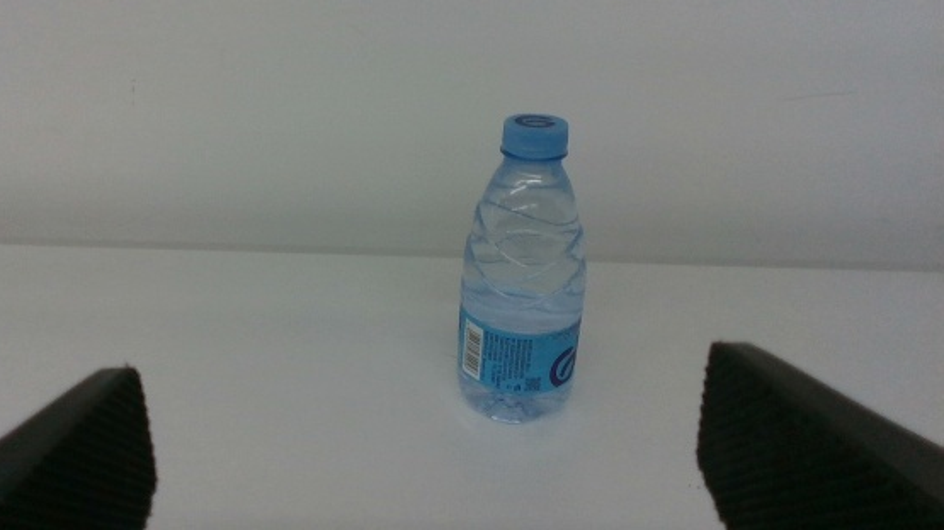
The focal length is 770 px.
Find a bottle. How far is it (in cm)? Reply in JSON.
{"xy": [523, 282], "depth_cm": 37.0}
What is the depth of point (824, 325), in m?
0.525
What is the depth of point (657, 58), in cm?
59.4
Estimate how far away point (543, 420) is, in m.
0.437
